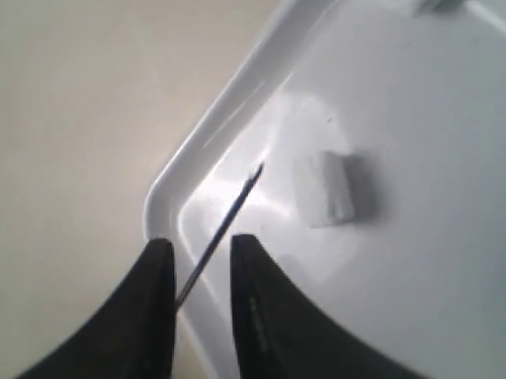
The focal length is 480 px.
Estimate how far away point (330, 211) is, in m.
0.172
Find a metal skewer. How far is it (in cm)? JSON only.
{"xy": [251, 181], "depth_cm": 21.7}
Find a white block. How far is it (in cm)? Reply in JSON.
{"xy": [320, 179], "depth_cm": 17.7}
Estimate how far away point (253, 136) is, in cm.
21.7
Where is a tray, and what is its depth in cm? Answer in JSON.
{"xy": [405, 95], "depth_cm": 17.0}
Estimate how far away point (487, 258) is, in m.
0.150
